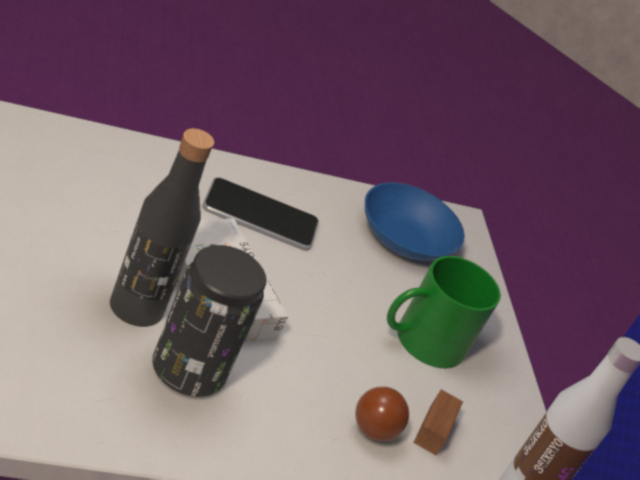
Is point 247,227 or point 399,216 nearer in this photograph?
point 247,227

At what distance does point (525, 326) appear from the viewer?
266.3 cm

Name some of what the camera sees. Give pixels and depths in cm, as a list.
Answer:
- mug (441, 318): 134.8 cm
- bottle (576, 420): 117.8 cm

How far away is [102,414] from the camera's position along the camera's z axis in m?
1.165

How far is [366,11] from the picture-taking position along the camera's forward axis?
139.06 inches

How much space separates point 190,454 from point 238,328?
13.0 cm

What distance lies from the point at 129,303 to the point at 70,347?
0.255ft

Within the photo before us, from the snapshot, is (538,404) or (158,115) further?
(158,115)

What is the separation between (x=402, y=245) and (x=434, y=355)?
0.541 ft

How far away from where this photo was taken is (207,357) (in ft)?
3.872

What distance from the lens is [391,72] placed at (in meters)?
3.310

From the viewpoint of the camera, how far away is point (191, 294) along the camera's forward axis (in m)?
1.148

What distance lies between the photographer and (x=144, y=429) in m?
1.169

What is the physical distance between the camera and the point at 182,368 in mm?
1193

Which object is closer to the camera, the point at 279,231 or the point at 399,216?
the point at 279,231

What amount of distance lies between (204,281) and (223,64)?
1.961 m

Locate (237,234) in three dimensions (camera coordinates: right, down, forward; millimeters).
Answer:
(-95, -6, 1385)

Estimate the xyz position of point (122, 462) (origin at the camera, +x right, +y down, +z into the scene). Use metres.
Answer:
(-0.185, 0.208, 1.130)
